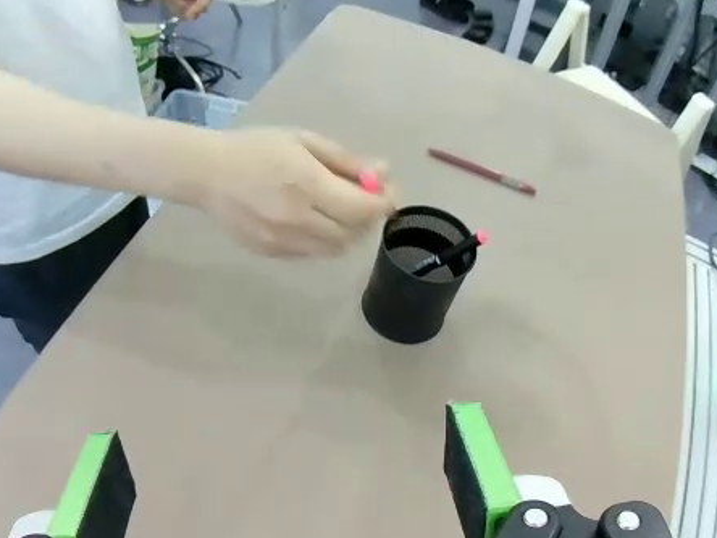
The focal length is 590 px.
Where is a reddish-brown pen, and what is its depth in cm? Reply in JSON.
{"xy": [438, 154], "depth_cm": 69.2}
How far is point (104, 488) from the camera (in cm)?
12.4
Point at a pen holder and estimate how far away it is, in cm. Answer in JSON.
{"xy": [406, 307], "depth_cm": 49.7}
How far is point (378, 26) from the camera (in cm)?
87.5
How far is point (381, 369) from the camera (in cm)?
51.9
